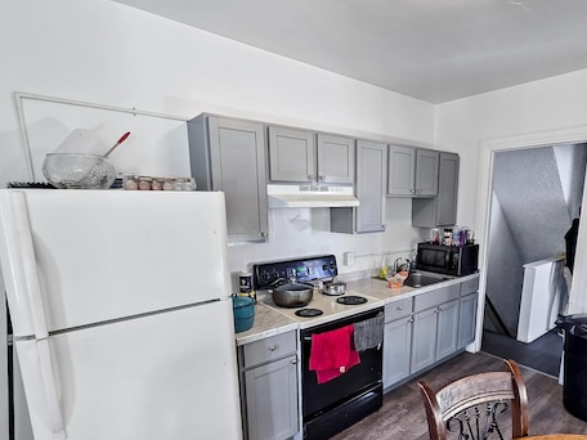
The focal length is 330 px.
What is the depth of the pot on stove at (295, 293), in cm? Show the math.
Opposite edges: (271, 295), (313, 295)
Physical span ≈ 29.3 cm
Span in the image = 313 − 271 = 42 px
Distance from the camera = focal length × physical span ÷ span in the image = 330 × 29.3 ÷ 42 = 230.2 cm
